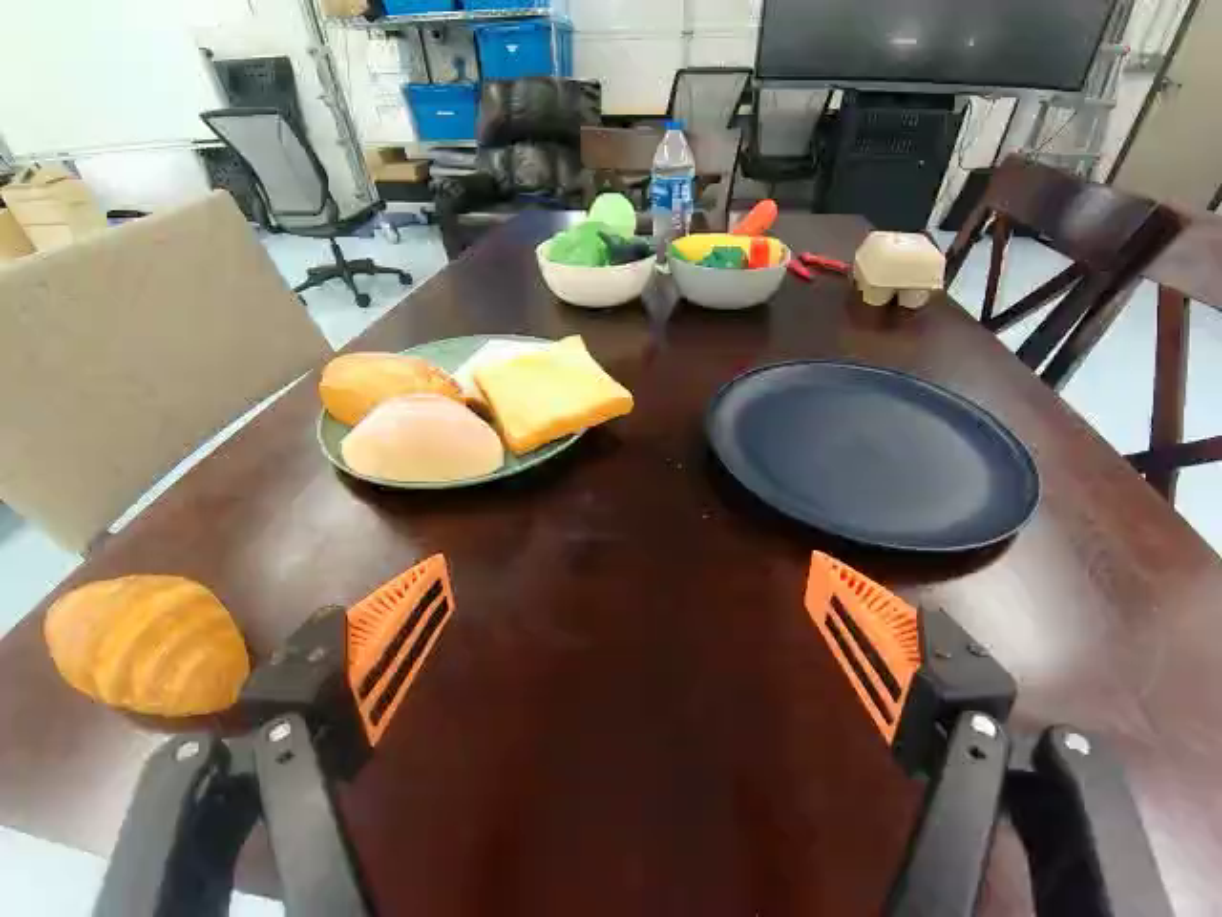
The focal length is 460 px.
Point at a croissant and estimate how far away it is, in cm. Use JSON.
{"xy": [151, 648], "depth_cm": 21.9}
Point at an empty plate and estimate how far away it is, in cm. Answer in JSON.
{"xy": [877, 453], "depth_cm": 38.3}
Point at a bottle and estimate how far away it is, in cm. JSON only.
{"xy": [671, 191], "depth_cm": 66.8}
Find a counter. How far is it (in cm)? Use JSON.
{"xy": [594, 765], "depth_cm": 21.4}
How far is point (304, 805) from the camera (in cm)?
9.0
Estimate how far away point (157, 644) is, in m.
0.22
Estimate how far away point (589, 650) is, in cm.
25.9
